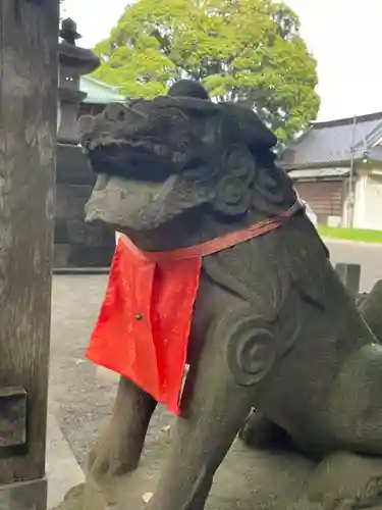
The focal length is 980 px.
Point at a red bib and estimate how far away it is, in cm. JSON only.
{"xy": [156, 310], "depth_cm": 181.9}
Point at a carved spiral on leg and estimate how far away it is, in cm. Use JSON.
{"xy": [251, 351], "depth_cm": 174.1}
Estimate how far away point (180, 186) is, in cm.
173.6
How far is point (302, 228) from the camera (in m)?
1.831
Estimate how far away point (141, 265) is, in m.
1.857
